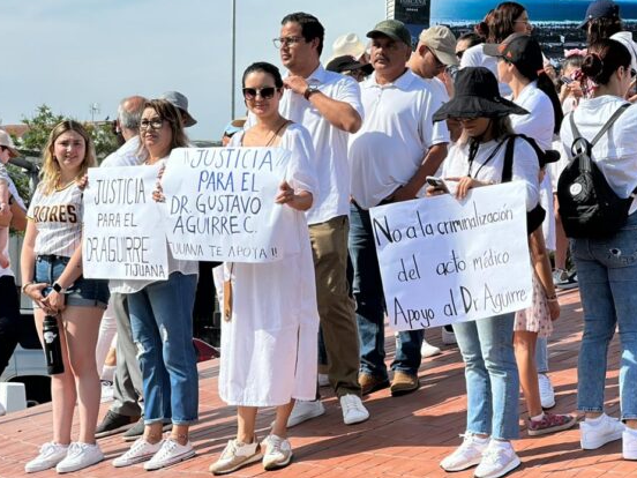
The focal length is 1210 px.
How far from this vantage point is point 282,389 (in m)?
6.60

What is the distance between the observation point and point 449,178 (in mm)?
6159

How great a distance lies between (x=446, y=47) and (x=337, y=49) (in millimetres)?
2142

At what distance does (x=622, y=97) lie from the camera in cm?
600

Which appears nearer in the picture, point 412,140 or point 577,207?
point 577,207

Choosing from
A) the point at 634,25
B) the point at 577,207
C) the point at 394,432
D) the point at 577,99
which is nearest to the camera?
the point at 577,207

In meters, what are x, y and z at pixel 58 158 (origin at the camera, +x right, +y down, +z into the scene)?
(-1.62, -0.50, 7.52)

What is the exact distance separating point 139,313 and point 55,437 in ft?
3.38

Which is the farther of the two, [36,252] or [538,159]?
[36,252]

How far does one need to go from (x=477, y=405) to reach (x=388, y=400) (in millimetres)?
1771

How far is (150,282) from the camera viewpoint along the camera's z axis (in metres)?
7.13

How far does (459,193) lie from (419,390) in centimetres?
231

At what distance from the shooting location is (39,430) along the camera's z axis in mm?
8883

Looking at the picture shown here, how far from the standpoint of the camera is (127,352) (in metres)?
8.06

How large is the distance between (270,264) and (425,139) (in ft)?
5.21

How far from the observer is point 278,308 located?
6596mm

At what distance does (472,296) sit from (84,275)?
2.44m

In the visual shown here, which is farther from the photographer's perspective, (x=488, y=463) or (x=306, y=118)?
(x=306, y=118)

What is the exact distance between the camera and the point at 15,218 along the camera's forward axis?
30.2ft

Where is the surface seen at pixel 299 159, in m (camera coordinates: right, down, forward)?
(-0.10, -0.43, 6.51)

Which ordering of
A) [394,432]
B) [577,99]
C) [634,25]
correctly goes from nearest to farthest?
1. [394,432]
2. [577,99]
3. [634,25]

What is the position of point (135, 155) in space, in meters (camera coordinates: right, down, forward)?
(-1.13, -0.52, 7.45)

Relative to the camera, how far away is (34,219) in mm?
7510
